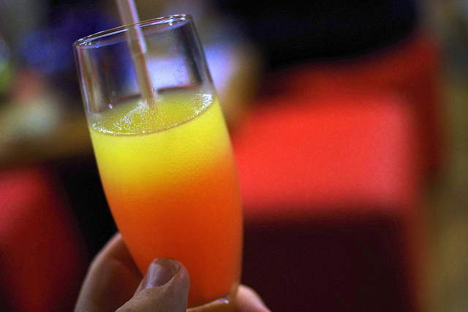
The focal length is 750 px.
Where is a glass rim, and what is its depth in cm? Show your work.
Position in the image: (126, 27)
Endpoints: (73, 43), (190, 15)
Apparent span = sqrt((190 - 73)^2 + (43 - 15)^2) = 120 px
Actual span ≈ 5.2 cm
Depth = focal length * actual span / apparent span = 750 * 5.2 / 120 = 32.5 cm
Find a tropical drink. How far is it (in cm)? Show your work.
Position in the image: (173, 186)
Endpoints: (141, 103), (219, 297)
Apparent span = sqrt((219 - 141)^2 + (297 - 103)^2) = 209 px
Actual span ≈ 9.2 cm
Depth = focal length * actual span / apparent span = 750 * 9.2 / 209 = 33.0 cm
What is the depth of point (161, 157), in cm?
32.1
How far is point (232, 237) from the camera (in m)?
0.351
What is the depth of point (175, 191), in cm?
32.4
